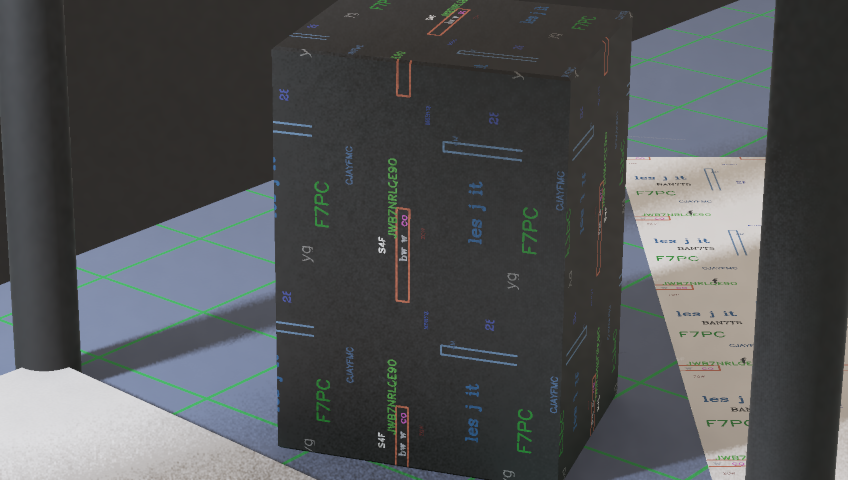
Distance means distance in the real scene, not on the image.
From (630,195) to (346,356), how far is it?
0.244 metres

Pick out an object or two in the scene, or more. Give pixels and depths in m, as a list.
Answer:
- box (450,232): 0.651 m

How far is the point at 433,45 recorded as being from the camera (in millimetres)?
651

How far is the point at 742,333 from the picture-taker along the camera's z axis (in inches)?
30.43

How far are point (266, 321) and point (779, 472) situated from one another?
11.14 inches

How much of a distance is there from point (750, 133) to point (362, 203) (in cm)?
34.1

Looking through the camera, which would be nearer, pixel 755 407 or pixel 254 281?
pixel 755 407

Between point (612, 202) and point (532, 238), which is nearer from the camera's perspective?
point (532, 238)

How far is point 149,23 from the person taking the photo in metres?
3.950

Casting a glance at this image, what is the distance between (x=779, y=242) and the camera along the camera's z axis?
0.512m

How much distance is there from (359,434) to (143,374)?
0.298 feet

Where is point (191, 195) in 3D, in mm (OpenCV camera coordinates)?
(-312, -60, 3189)

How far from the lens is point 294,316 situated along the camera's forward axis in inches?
26.61

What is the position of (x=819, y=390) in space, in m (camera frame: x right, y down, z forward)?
(0.087, 0.033, 0.522)

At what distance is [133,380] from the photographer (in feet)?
2.415

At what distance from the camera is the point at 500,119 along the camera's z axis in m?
0.634

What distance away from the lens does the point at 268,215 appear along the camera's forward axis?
0.870 m

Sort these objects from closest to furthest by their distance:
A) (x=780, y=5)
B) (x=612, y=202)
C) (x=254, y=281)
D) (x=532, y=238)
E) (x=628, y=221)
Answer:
(x=780, y=5) < (x=532, y=238) < (x=612, y=202) < (x=254, y=281) < (x=628, y=221)
